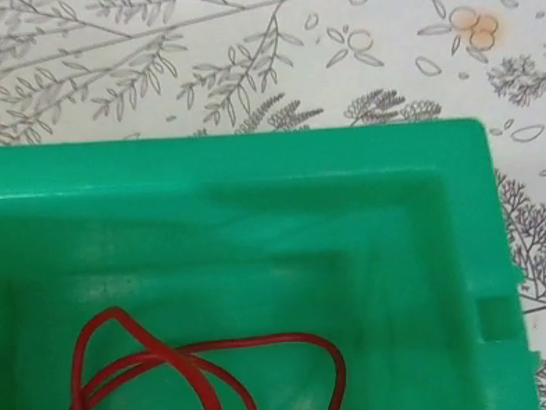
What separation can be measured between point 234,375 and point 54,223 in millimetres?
76

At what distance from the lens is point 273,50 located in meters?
0.188

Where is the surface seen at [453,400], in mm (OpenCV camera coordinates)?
(32, 35, 98)

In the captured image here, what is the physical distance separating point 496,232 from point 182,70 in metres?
0.122

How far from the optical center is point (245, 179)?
9.3cm

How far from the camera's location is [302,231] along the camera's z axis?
127 mm

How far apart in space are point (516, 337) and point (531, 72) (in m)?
0.132

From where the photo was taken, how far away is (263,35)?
0.190 metres

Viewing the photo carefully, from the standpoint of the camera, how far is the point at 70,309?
0.151m

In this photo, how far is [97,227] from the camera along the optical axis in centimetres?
10.6

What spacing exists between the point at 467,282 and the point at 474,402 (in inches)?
0.76

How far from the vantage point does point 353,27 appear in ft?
0.635

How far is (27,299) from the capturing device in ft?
0.485

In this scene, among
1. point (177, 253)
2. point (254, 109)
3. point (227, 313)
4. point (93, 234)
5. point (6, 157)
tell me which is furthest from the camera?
point (254, 109)

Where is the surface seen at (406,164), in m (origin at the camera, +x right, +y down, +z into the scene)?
(0.022, -0.007, 0.096)

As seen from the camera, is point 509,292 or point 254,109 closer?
point 509,292

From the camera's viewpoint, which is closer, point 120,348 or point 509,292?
point 509,292

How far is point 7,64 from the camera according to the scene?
0.586 feet

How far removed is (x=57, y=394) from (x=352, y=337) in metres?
0.086

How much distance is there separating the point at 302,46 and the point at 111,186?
11.8 centimetres

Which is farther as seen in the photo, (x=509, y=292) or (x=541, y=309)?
(x=541, y=309)

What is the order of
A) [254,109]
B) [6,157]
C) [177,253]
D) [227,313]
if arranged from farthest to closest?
[254,109] → [227,313] → [177,253] → [6,157]

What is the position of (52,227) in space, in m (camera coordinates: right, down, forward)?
(-0.044, 0.004, 0.103)
